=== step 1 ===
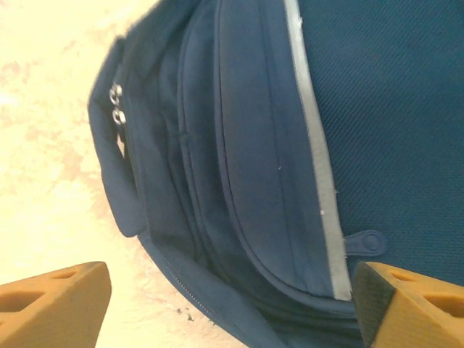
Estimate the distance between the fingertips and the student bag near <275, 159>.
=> 3.4 in
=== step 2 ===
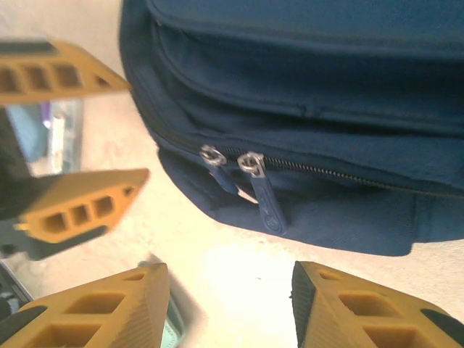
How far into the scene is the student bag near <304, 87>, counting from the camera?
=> 5.4 in
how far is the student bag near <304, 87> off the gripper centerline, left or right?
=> right: 1.3 in
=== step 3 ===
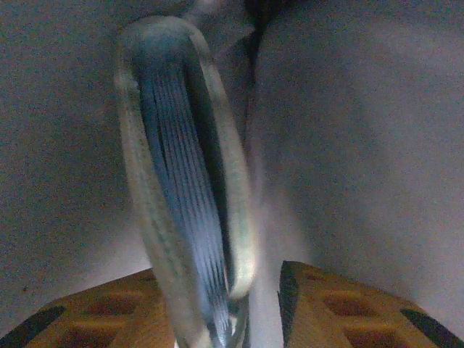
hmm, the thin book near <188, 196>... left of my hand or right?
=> left
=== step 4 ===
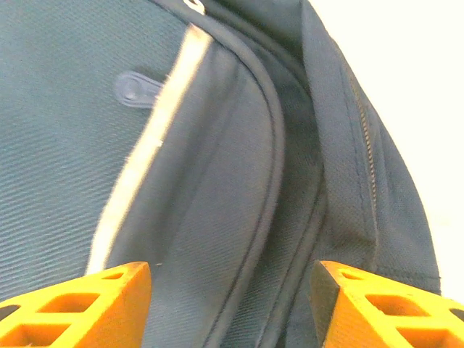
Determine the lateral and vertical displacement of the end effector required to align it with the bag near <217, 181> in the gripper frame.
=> left: 0.2 in; up: 0.6 in
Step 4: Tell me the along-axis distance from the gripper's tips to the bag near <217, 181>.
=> 1.4 in
